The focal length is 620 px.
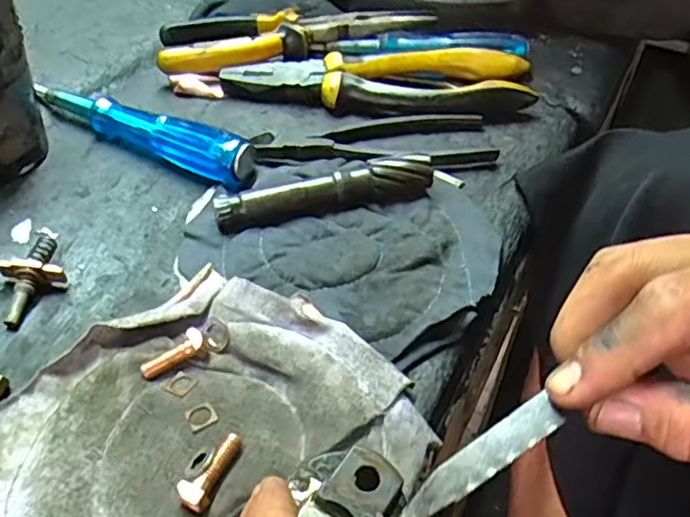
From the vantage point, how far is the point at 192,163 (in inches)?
13.95

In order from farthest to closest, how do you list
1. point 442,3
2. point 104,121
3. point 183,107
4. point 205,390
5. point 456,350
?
1. point 442,3
2. point 183,107
3. point 104,121
4. point 456,350
5. point 205,390

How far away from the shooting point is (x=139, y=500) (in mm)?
222

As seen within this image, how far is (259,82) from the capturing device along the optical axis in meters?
0.407

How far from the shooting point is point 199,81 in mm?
416

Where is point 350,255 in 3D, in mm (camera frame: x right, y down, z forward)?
(3, -2, 311)

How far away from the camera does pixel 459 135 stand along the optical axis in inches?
15.62

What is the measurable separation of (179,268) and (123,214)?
5.3 centimetres

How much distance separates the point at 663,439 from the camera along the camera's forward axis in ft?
0.637

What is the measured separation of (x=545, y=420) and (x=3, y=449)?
0.197 meters

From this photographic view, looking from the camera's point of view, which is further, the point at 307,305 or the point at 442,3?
the point at 442,3

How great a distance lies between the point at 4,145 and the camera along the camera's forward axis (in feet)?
1.072

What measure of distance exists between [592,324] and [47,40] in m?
0.421

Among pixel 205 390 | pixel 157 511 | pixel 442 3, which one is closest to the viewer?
pixel 157 511

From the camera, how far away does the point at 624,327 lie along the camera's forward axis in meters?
0.195

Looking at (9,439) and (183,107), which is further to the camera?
(183,107)

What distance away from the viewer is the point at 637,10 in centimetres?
47.0

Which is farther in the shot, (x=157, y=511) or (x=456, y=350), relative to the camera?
(x=456, y=350)

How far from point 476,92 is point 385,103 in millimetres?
58

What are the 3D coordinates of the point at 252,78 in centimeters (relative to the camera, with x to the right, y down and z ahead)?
(-6.1, -11.8, 40.8)

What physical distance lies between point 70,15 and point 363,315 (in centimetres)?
36.8

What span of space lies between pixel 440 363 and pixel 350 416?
52 millimetres

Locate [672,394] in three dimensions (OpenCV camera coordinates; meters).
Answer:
(0.101, 0.042, 0.193)
